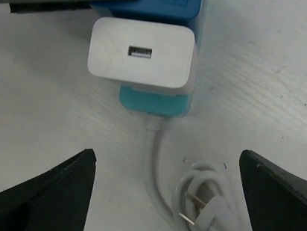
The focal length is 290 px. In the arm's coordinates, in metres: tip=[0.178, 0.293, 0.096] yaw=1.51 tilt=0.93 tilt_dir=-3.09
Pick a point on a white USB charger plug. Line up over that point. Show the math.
White USB charger plug: pixel (141, 54)
Where the gripper would land: (184, 150)
Error right in the picture ≈ -0.012 m
Error up in the picture ≈ 0.052 m
Picture right, in the arm's axes = (cos(yaw), sin(yaw)) = (cos(1.51), sin(1.51)) = (0.061, 0.998)
Picture up, in the arm's axes = (-sin(yaw), cos(yaw)) = (-0.998, 0.061)
Move = error right × picture right + error up × picture up = -0.012 × (0.061, 0.998) + 0.052 × (-0.998, 0.061) = (-0.053, -0.009) m
Goal = tip + move = (0.178, 0.293) + (-0.053, -0.009) = (0.125, 0.284) m
Length of the move = √((-0.053)² + (-0.009)²) = 0.054 m
Lined up before moving (within 0.02 m)? 0.054 ≥ 0.02, so no
